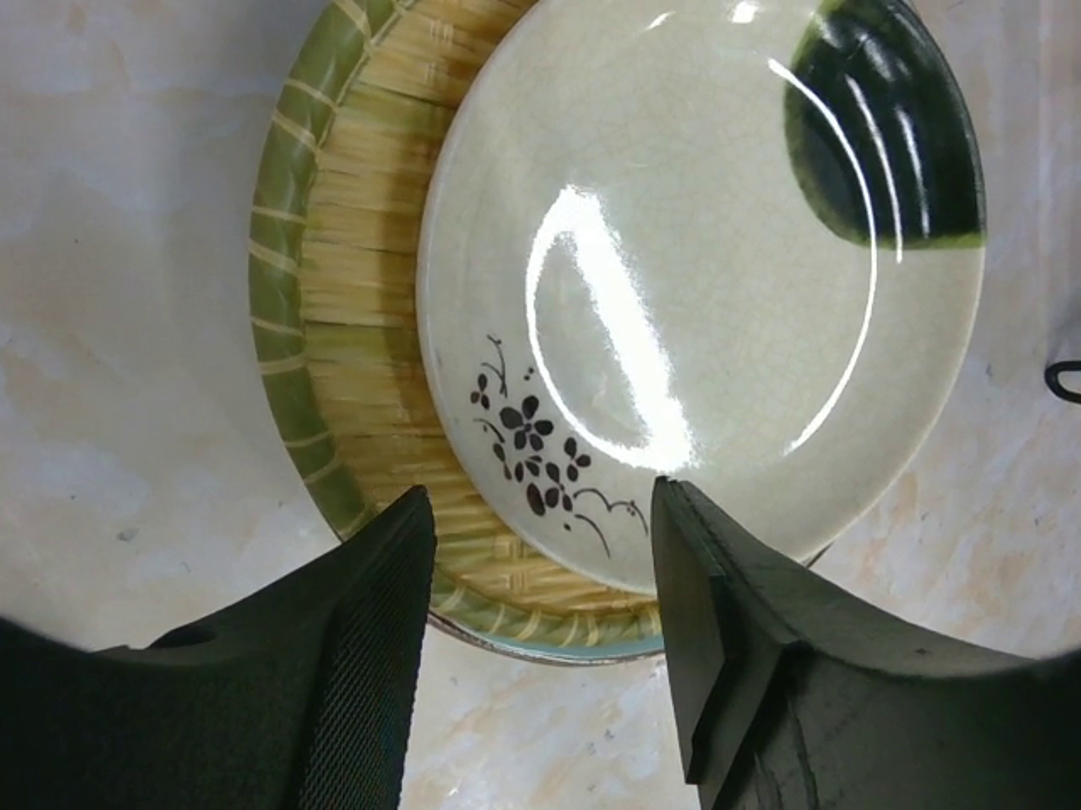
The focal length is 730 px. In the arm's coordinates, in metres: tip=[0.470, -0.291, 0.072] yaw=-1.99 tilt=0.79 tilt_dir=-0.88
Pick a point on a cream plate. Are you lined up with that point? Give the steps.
Cream plate: pixel (696, 282)
Going straight down, the gripper lands at: (518, 476)
Offset right in the image: about 0.052 m
Offset up in the image: about 0.044 m
Image right, in the arm's axes = (cos(yaw), sin(yaw)) = (cos(-1.99), sin(-1.99)) = (-0.407, -0.913)
Image up, in the arm's axes = (-sin(yaw), cos(yaw)) = (0.913, -0.407)
Move = offset right * image right + offset up * image up = 0.052 * (-0.407, -0.913) + 0.044 * (0.913, -0.407) = (0.019, -0.065) m
New position = tip + move = (0.470, -0.291) + (0.019, -0.065) = (0.489, -0.356) m
Distance to move = sqrt(0.019^2 + (-0.065)^2) = 0.068 m
Lined up (within 0.02 m)? 0.068 >= 0.02, so no
